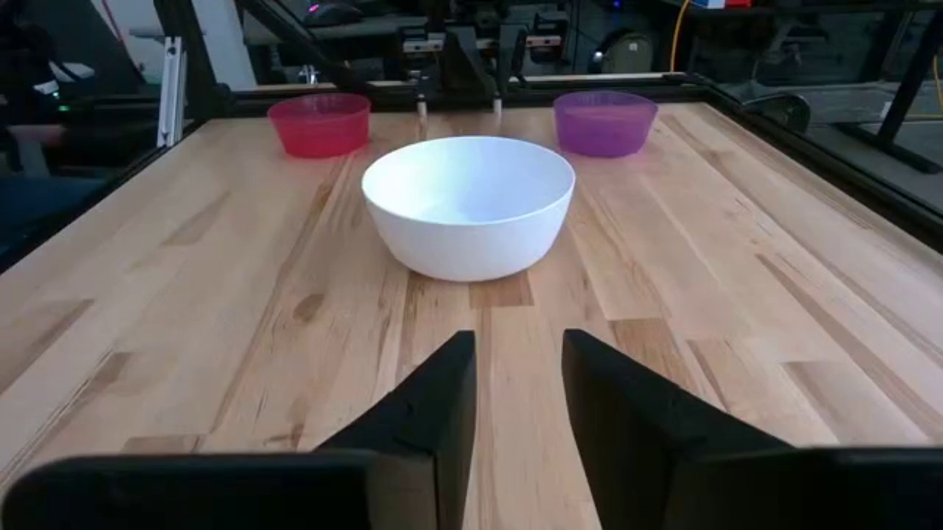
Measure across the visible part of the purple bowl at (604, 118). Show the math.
Actual size: about 10.4 cm
Edges: (556, 124), (650, 124)
Size in pixels = 650 - 556 = 94 px
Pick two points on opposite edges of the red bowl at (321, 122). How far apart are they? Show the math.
Actual size: about 10.5 cm
Edges: (273, 125), (367, 125)
Size in pixels = 367 - 273 = 94 px
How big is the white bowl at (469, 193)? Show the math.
Actual size: about 13.7 cm
Edges: (369, 209), (566, 209)
Size in pixels = 566 - 369 = 197 px
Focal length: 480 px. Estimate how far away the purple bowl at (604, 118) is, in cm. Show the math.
Depth = focal length * actual size / size in pixels = 480 * 10.4 / 94 = 53.1 cm
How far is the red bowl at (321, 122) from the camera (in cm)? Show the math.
Depth = focal length * actual size / size in pixels = 480 * 10.5 / 94 = 53.6 cm
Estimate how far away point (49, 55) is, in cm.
73.3
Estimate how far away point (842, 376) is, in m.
0.27
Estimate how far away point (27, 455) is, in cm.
24.1
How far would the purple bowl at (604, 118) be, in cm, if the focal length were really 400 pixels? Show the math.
Depth = focal length * actual size / size in pixels = 400 * 10.4 / 94 = 44.3 cm
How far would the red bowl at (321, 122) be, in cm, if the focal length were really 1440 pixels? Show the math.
Depth = focal length * actual size / size in pixels = 1440 * 10.5 / 94 = 160.9 cm
